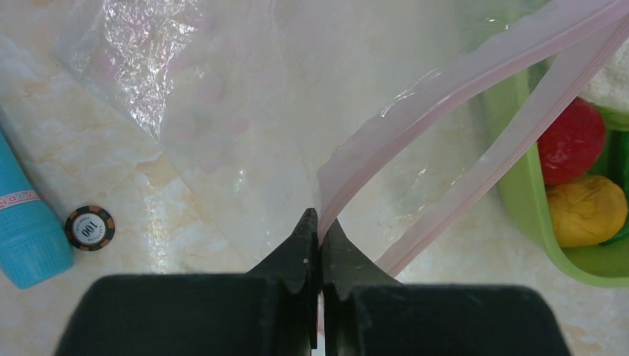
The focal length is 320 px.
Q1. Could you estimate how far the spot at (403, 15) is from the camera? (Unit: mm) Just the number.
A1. 297

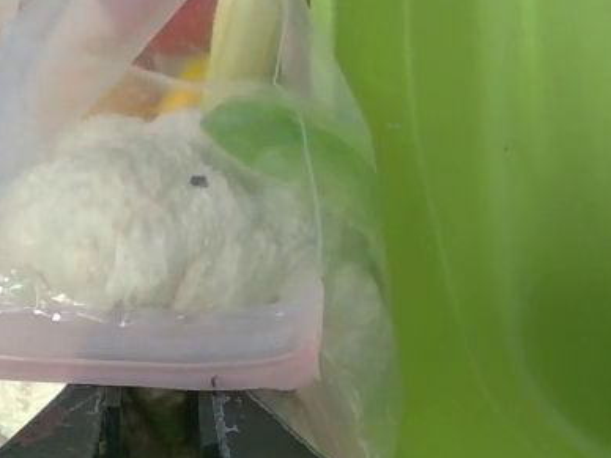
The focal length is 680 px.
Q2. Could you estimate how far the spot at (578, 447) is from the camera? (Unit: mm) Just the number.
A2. 227

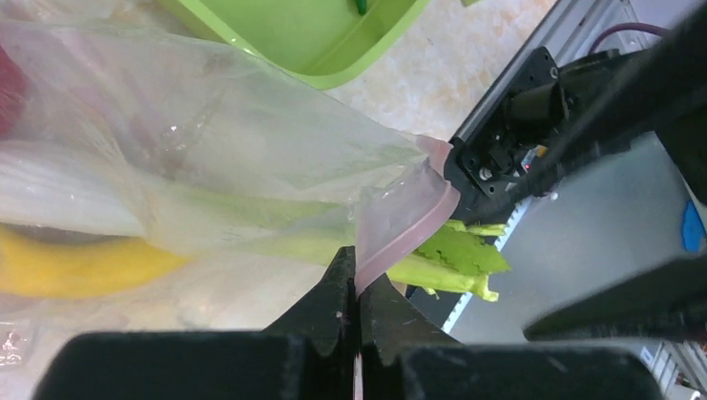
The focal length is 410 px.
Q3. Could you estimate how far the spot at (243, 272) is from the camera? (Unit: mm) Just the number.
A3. 322

